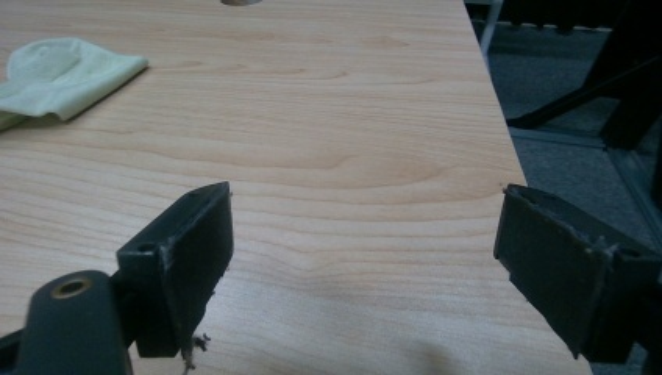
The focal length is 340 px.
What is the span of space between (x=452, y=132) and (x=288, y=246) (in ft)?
0.414

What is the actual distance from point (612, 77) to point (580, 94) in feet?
0.355

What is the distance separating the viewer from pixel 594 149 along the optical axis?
47.50 inches

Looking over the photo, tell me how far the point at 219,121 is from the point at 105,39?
0.191 metres

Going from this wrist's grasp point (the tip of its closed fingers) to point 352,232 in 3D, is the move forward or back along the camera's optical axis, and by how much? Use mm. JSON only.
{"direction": "forward", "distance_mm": 41}

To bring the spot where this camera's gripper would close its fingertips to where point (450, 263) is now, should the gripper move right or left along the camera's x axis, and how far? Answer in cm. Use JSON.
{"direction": "right", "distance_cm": 4.1}

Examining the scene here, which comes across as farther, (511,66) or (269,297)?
(511,66)

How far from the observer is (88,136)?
0.204 metres

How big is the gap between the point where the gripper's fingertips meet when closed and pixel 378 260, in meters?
0.040

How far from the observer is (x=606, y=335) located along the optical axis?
6.5 cm

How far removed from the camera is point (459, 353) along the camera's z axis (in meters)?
0.116

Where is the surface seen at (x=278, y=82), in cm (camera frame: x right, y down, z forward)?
(-3.8, -7.8, 25.2)

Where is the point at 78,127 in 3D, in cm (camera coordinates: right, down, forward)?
(-15.7, -3.7, 21.1)

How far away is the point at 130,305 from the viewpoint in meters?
0.064

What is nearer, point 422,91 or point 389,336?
point 389,336

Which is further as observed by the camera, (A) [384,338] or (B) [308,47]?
(B) [308,47]

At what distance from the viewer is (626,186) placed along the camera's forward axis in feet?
3.514

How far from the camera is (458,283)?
0.135m

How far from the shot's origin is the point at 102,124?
0.700ft

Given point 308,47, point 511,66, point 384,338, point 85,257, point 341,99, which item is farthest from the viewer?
point 511,66

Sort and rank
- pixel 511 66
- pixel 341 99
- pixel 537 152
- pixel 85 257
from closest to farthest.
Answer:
pixel 85 257 → pixel 341 99 → pixel 537 152 → pixel 511 66

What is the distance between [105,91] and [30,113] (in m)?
0.046

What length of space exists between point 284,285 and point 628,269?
10.5 cm

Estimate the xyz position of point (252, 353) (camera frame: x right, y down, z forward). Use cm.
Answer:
(-2.7, 5.7, 11.6)

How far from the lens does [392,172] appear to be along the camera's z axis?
0.182 metres

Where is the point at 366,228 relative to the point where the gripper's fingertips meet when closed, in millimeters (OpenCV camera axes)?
(7, 12, 42)
